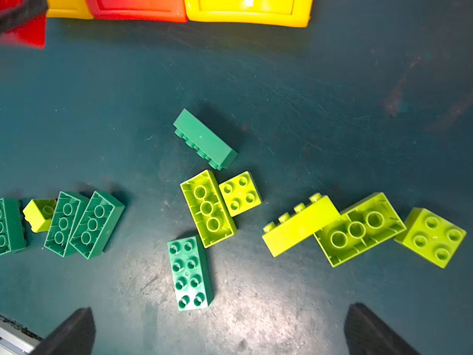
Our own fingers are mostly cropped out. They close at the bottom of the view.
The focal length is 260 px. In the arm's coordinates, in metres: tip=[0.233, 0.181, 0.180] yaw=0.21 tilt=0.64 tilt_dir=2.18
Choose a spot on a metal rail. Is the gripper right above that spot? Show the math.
Metal rail: pixel (6, 340)
Going straight down, the gripper lands at: (262, 259)
Offset right in the image ≈ -0.324 m
Offset up in the image ≈ -0.109 m
Image right, in the arm's axes = (cos(yaw), sin(yaw)) = (cos(0.21), sin(0.21)) = (0.978, 0.208)
Image up, in the arm's axes = (-sin(yaw), cos(yaw)) = (-0.208, 0.978)
Move = offset right × image right + offset up × image up = -0.324 × (0.978, 0.208) + (-0.109) × (-0.208, 0.978) = (-0.294, -0.174) m
New position = tip + move = (0.233, 0.181) + (-0.294, -0.174) = (-0.061, 0.007) m
Length of the move = √((-0.294)² + (-0.174)²) = 0.342 m
Lined up (within 0.02 m)? 0.342 ≥ 0.02, so no
